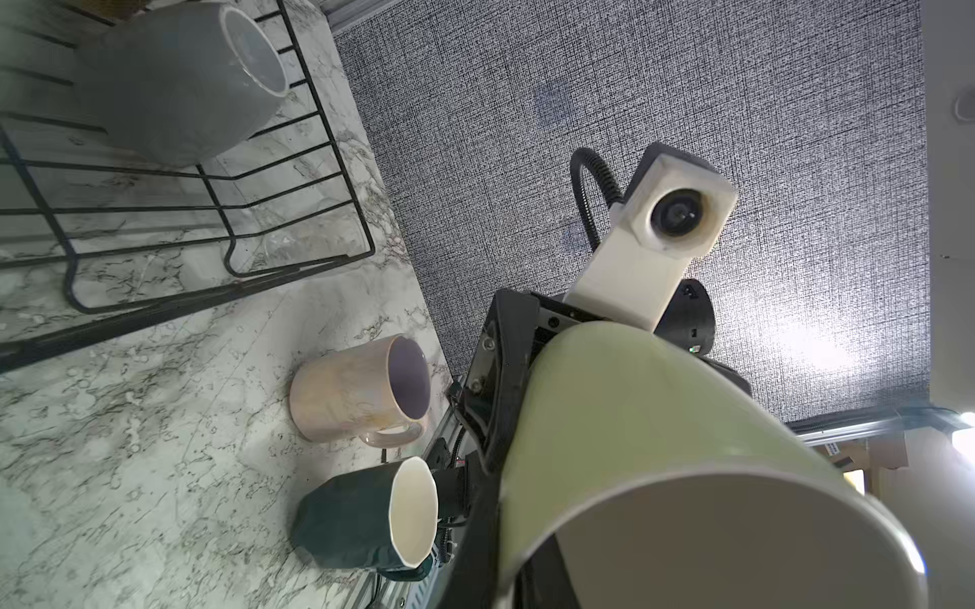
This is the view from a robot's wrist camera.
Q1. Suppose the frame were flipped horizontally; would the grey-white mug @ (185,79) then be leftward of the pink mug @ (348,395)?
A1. no

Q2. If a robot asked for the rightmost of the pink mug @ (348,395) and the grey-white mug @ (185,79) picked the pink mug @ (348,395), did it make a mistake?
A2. no

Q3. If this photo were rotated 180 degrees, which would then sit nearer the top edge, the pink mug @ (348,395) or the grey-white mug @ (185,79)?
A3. the pink mug

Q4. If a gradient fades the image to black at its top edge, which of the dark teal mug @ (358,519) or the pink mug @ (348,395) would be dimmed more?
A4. the pink mug

